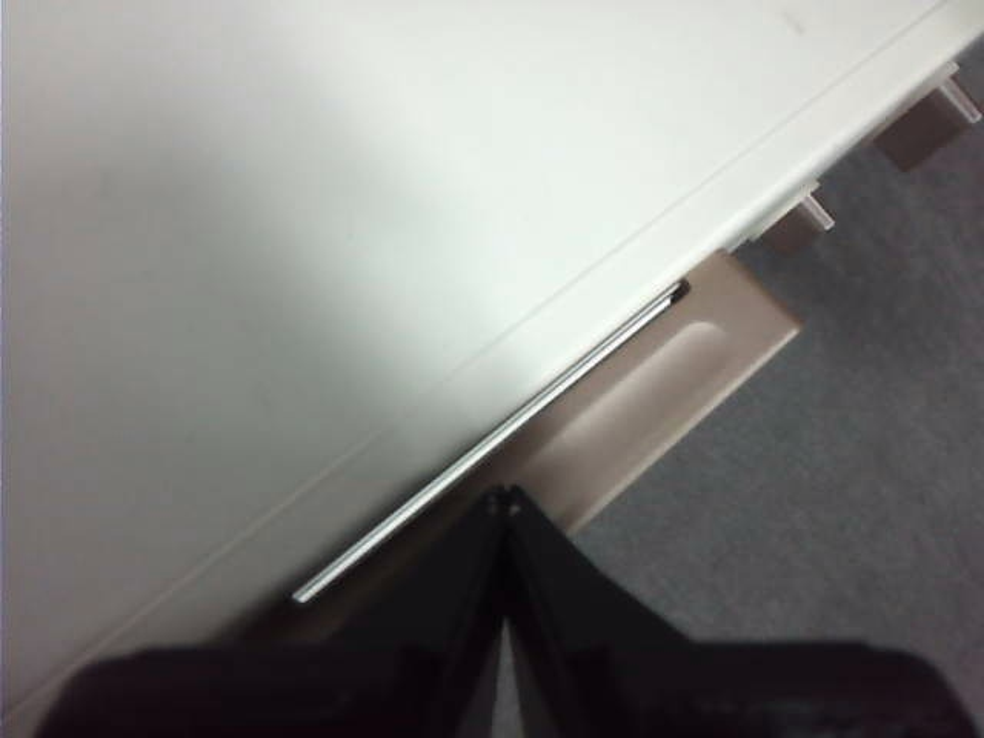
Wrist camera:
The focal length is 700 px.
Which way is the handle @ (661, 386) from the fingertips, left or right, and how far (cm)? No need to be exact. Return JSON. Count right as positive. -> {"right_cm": 3}
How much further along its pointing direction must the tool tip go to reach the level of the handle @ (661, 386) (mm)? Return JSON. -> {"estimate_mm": 36}
